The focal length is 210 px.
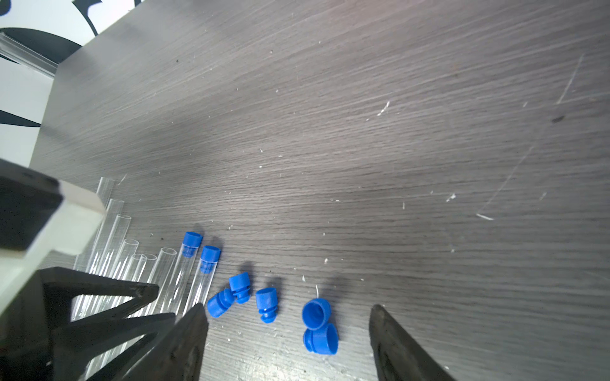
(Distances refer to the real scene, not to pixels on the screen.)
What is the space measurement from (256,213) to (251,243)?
0.02m

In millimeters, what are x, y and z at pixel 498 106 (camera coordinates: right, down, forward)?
(123, -48, 128)

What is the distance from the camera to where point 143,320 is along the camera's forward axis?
163mm

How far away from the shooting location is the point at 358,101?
169mm

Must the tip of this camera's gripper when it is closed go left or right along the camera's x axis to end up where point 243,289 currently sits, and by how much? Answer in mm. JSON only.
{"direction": "left", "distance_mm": 42}

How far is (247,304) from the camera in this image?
0.18m

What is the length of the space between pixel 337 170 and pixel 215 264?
0.14 metres

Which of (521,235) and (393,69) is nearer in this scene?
(521,235)

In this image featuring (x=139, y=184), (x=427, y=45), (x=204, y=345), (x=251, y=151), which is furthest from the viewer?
(x=139, y=184)

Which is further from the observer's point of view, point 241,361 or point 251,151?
point 251,151

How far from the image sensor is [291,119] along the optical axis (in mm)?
195

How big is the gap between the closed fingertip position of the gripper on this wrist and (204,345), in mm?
40

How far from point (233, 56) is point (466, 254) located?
0.28 meters

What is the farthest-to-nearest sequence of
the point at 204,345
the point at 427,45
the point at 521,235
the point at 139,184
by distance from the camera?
1. the point at 139,184
2. the point at 427,45
3. the point at 521,235
4. the point at 204,345

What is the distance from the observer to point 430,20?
0.517 feet

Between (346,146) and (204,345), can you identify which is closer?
(204,345)

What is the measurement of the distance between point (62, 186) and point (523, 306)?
251 mm

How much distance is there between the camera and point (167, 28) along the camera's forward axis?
349mm

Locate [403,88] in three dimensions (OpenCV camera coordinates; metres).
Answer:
(0.080, -0.071, 0.156)

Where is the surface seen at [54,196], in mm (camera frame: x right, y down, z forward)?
(-118, 2, 105)

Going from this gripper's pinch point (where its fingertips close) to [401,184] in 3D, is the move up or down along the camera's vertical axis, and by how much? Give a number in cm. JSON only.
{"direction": "up", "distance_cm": 5.6}

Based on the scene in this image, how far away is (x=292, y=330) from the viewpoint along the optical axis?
0.512 feet

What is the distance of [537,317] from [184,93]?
0.37 metres

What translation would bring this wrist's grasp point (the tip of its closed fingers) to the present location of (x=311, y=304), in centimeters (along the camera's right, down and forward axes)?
(1.0, 1.7, 4.2)

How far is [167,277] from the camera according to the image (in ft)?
0.74

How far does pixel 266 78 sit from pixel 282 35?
47 mm

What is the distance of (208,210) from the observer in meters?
0.22
